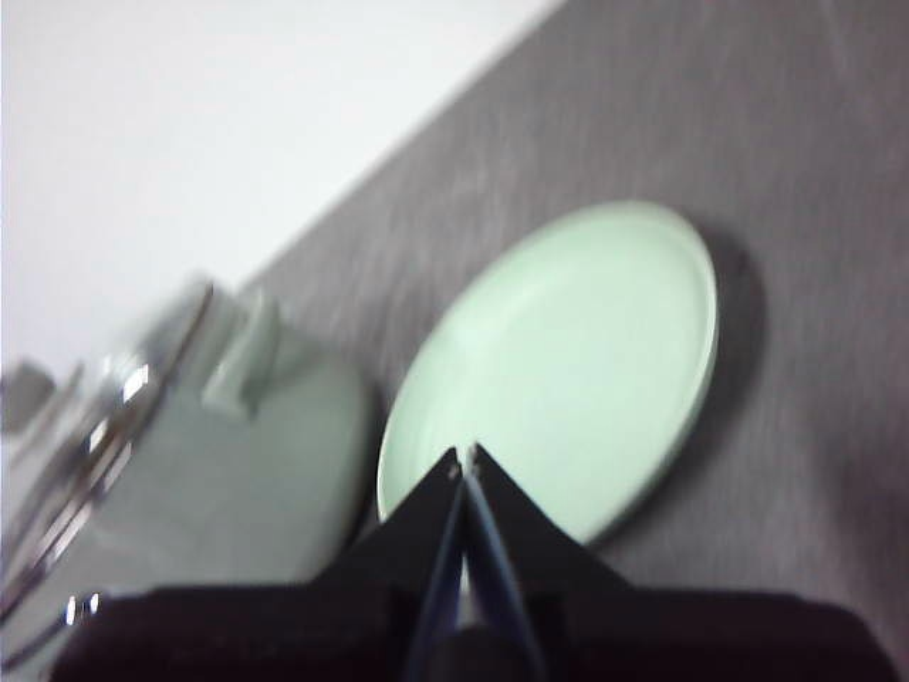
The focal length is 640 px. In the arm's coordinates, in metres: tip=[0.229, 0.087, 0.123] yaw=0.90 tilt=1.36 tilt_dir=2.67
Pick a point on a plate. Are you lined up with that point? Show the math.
Plate: pixel (570, 363)
Spot straight below the gripper: (742, 668)
Gap right in the picture: about -0.030 m
Gap up in the picture: about 0.152 m
Picture right, in the arm's axes = (cos(yaw), sin(yaw)) = (cos(0.90), sin(0.90)) = (0.622, 0.783)
Picture up, in the arm's axes = (-sin(yaw), cos(yaw)) = (-0.783, 0.622)
Move = gap right * picture right + gap up * picture up = -0.030 * (0.622, 0.783) + 0.152 * (-0.783, 0.622) = (-0.138, 0.071) m
Target = tip + move = (0.229, 0.087) + (-0.138, 0.071) = (0.091, 0.158) m
Length of the move = sqrt((-0.138)^2 + 0.071^2) = 0.155 m
Lined up (within 0.02 m)? 0.155 >= 0.02, so no
